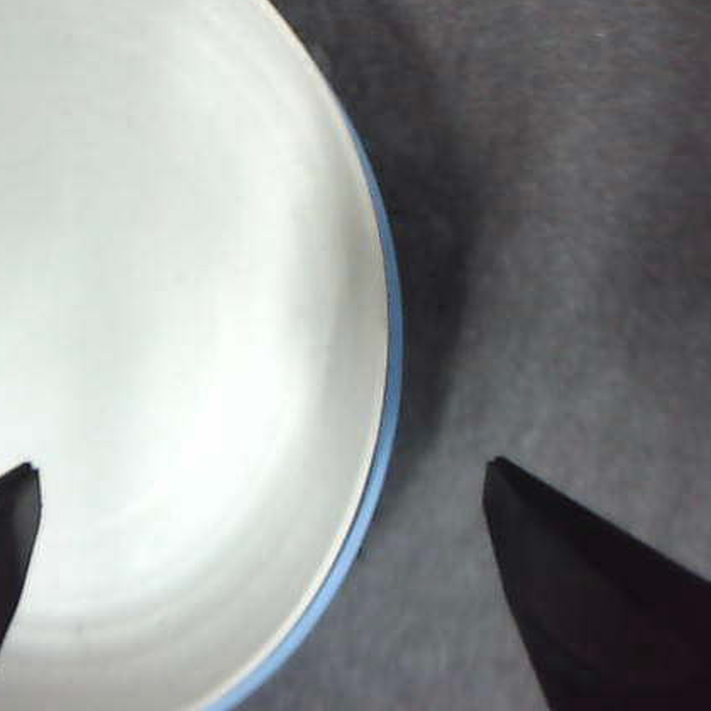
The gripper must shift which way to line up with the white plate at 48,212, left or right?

Left

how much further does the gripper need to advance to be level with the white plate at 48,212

0.105 meters

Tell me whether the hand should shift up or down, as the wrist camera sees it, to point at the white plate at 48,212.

Up

